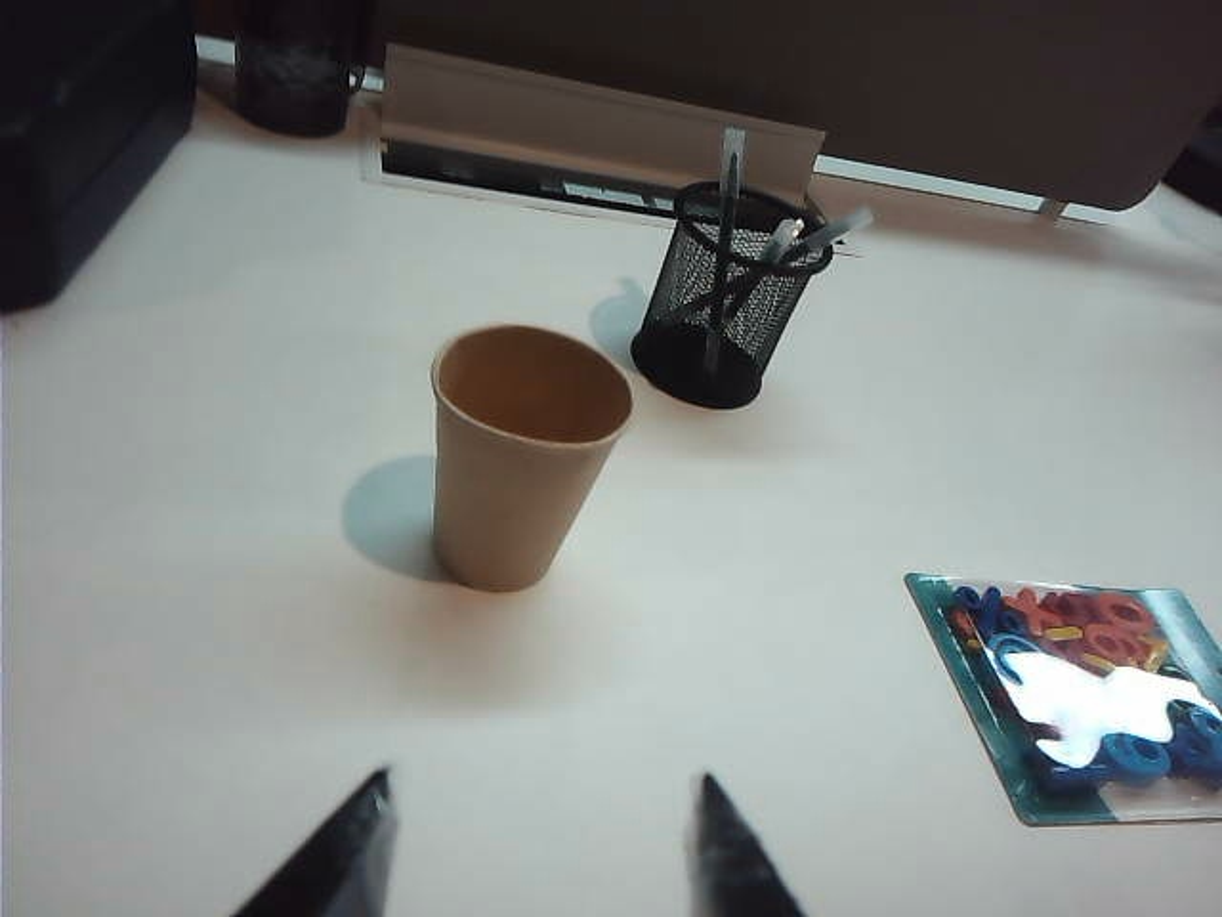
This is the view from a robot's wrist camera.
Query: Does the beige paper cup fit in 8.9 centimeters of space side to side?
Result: yes
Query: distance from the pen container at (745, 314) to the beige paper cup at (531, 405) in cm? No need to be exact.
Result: approximately 15 centimeters
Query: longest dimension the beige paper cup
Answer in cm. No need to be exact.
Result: approximately 10 centimeters
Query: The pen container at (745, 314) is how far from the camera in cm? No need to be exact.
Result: approximately 46 centimeters
